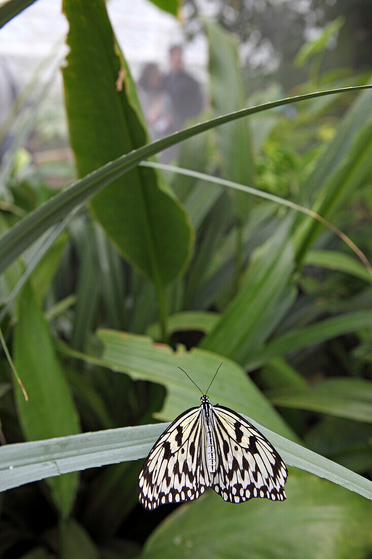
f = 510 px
- Camera-to-butterfly at (210, 459) range? Measure in cm. Number only.
= 41.4
- what is distance of the point at (176, 455) to the camera
Measure in cm. Number only.
= 42.5
- Of the two, the point at (192, 426) and the point at (10, 456), which one is farther back?
= point at (10, 456)
- Looking at this photo, what's the depth of the point at (25, 467)? Measure in cm. Number only.
= 50.6
- What is the Euclidean distance between the butterfly at (210, 459) and the point at (25, 467)? Measure in cm. Number only.
= 20.6
